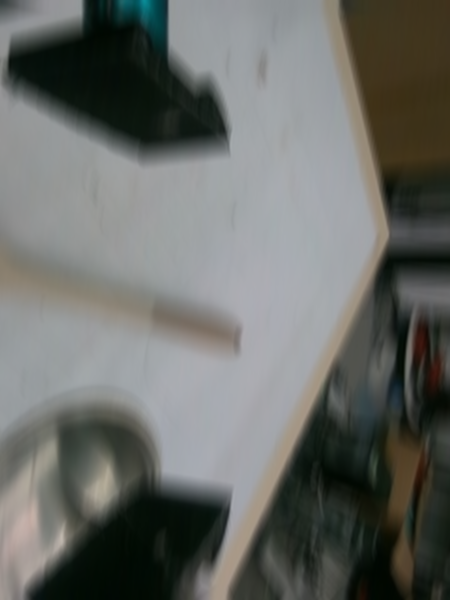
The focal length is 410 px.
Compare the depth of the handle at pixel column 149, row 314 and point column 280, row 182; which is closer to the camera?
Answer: The handle at pixel column 149, row 314 is in front.
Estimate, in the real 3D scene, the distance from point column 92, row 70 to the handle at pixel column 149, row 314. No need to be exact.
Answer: approx 9 in
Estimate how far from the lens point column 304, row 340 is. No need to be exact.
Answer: Roughly 20 in from the viewpoint.
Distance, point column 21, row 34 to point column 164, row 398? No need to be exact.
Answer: Somewhere around 10 in.
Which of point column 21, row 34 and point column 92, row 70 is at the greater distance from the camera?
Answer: My answer is point column 21, row 34.
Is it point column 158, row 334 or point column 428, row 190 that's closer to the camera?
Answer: point column 158, row 334
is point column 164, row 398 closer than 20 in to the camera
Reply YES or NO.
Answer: YES.
